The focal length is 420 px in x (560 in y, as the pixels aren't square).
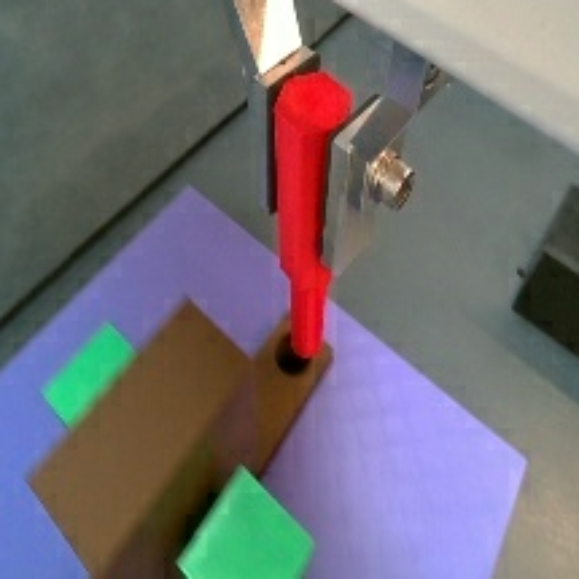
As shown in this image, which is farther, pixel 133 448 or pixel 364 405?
pixel 364 405

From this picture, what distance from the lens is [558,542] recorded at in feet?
0.776

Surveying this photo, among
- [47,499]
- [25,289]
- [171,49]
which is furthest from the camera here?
[171,49]

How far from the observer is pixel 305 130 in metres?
0.117

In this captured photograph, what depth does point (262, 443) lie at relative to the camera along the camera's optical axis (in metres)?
0.191

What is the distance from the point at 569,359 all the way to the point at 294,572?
259 millimetres

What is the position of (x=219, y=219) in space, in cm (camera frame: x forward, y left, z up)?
(26.8, 4.4, 3.3)

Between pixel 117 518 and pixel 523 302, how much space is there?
29.2 centimetres

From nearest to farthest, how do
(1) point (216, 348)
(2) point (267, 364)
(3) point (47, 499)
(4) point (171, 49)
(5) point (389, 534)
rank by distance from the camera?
(3) point (47, 499)
(1) point (216, 348)
(5) point (389, 534)
(2) point (267, 364)
(4) point (171, 49)

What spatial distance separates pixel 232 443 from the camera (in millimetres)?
144

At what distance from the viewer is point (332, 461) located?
0.650ft

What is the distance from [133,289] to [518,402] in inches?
9.83

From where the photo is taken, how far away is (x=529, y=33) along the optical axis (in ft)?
0.199

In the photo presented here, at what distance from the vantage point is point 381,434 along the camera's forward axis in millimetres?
205

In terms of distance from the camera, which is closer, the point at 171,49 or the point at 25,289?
the point at 25,289

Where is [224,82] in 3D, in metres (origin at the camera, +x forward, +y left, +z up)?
(0.394, 0.060, 0.144)

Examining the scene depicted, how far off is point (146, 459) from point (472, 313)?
0.856ft

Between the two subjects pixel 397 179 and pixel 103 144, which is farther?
pixel 103 144

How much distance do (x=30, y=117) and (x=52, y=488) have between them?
10.14 inches

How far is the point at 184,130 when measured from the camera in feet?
1.210

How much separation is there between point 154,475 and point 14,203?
248 millimetres

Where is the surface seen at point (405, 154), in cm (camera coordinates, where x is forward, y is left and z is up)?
(39.1, -10.6, 9.3)

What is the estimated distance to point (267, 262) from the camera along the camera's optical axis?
0.253 metres
